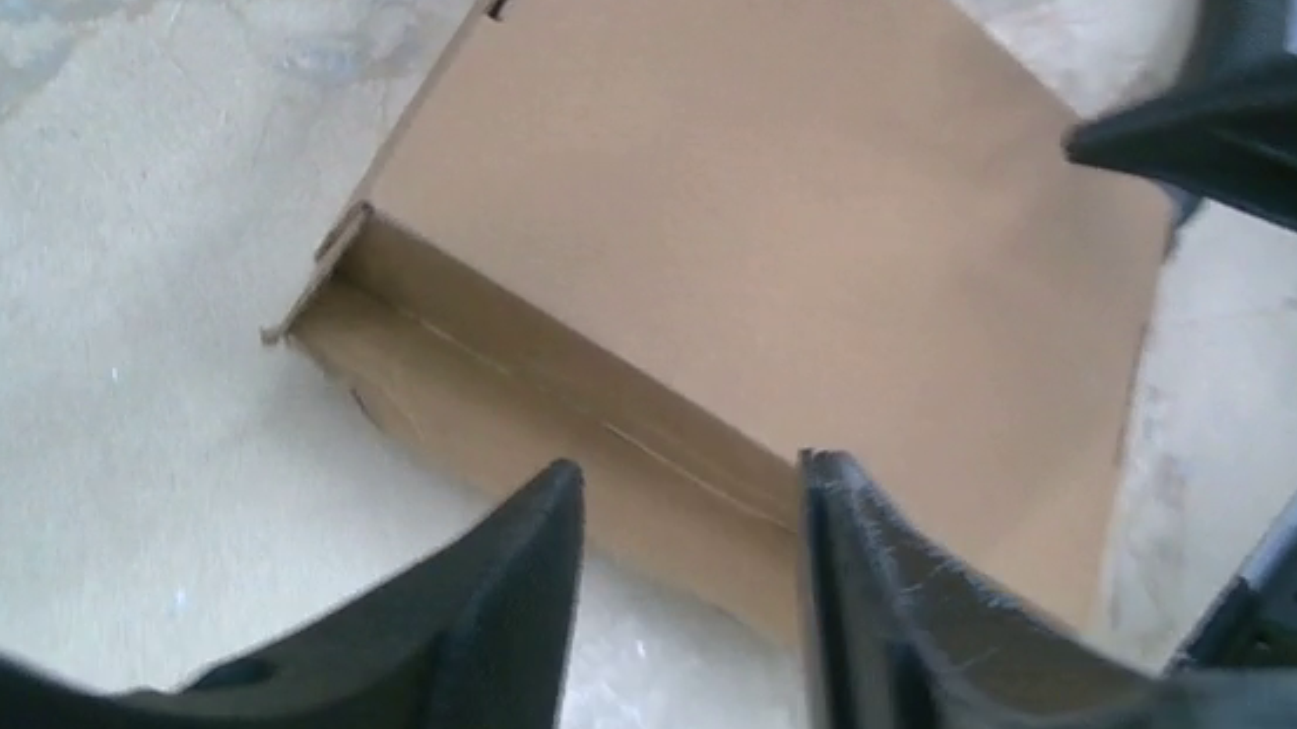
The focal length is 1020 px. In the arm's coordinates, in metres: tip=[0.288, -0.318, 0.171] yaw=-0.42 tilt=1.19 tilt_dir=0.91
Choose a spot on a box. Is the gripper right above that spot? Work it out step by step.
Box: pixel (723, 240)
Spot straight below the gripper: (416, 523)
Gap right in the image ≈ 0.060 m
Gap up in the image ≈ 0.076 m
Image right, in the arm's axes = (cos(yaw), sin(yaw)) = (cos(-0.42), sin(-0.42)) = (0.913, -0.408)
Image up, in the arm's axes = (-sin(yaw), cos(yaw)) = (0.408, 0.913)
Move = gap right × image right + gap up × image up = 0.060 × (0.913, -0.408) + 0.076 × (0.408, 0.913) = (0.086, 0.045) m
New position = tip + move = (0.288, -0.318) + (0.086, 0.045) = (0.374, -0.273) m
Length of the move = √(0.086² + 0.045²) = 0.097 m
Lined up (within 0.02 m)? 0.097 ≥ 0.02, so no
